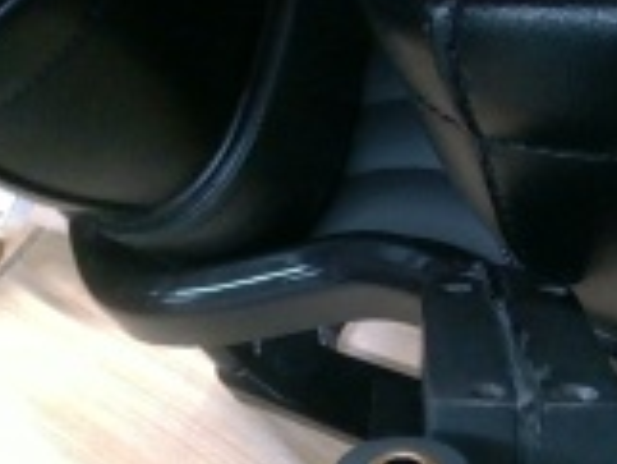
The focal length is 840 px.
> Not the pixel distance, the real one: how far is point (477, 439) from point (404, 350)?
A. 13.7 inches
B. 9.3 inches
B.
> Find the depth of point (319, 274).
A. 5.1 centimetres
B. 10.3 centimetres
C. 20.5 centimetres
C.
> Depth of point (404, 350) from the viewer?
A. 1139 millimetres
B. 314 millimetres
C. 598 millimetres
B.
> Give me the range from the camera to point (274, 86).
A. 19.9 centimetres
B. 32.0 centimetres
A.
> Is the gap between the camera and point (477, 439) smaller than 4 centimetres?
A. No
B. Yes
A.
